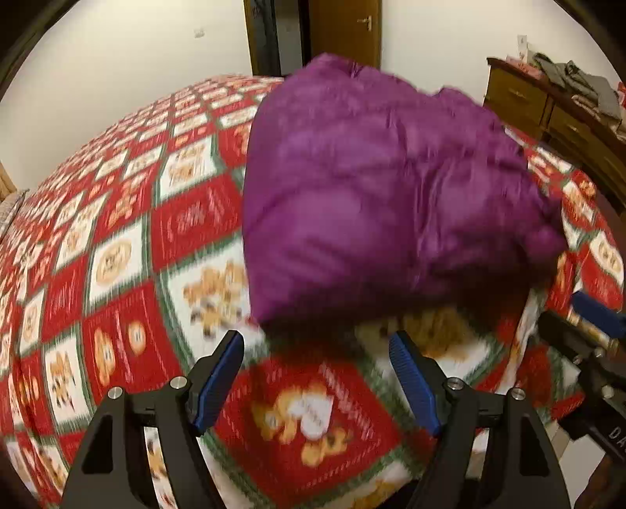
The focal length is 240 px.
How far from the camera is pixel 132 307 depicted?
143 millimetres

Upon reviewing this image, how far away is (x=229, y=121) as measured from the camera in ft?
1.076

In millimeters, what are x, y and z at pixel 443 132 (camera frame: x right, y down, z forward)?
(85, -91, 124)

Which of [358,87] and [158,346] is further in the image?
[358,87]

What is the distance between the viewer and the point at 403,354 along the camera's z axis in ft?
0.303

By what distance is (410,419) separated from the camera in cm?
10.8

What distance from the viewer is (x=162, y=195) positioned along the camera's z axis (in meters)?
0.216

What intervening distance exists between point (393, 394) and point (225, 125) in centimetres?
40.2

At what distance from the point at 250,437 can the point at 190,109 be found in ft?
2.127

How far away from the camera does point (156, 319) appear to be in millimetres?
138

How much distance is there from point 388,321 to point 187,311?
0.413 ft

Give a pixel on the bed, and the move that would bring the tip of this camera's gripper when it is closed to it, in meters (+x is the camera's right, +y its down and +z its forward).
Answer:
(117, 251), offset (-0.187, -0.054, 0.046)

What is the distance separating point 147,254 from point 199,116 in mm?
379

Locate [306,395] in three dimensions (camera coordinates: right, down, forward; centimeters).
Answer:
(-0.4, 6.5, 11.7)

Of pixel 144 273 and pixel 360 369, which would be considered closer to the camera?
pixel 360 369

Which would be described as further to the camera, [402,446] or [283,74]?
[283,74]

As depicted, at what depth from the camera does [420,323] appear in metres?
0.136

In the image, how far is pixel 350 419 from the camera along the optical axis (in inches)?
4.31
